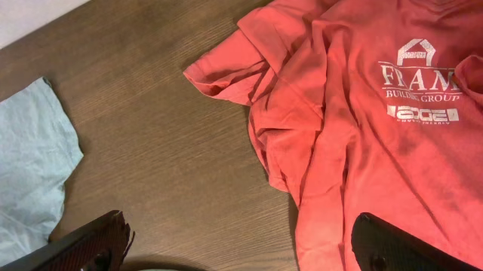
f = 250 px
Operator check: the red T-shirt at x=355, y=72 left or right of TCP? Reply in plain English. The side of the gripper that the red T-shirt at x=355, y=72 is on is the right.
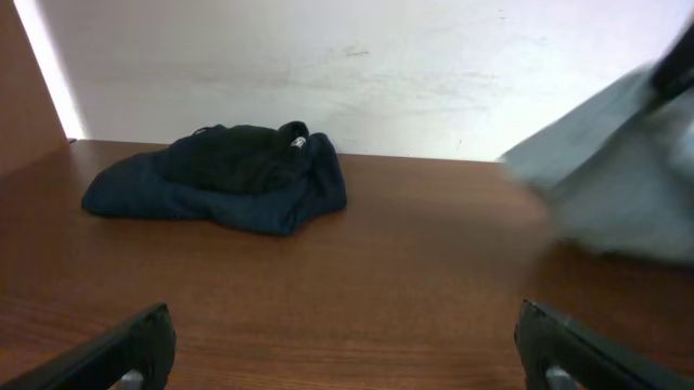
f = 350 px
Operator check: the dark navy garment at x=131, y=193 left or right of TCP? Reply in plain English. The side of the gripper that the dark navy garment at x=131, y=193 is on is the left.
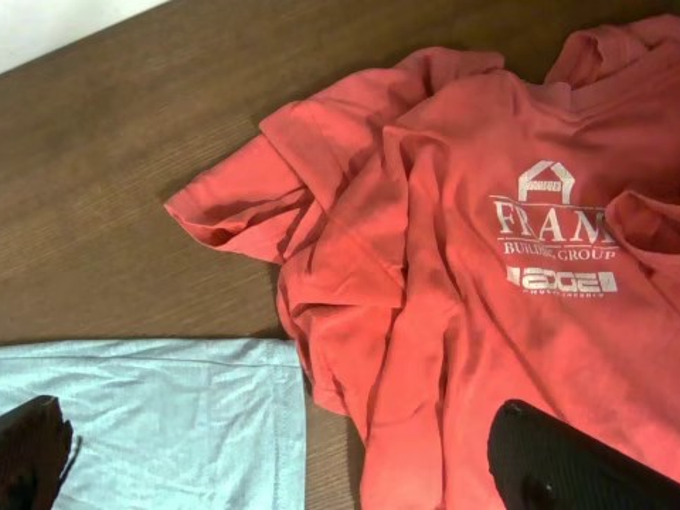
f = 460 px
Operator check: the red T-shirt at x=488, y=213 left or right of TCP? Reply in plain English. The side of the gripper that the red T-shirt at x=488, y=213 is on is the right.
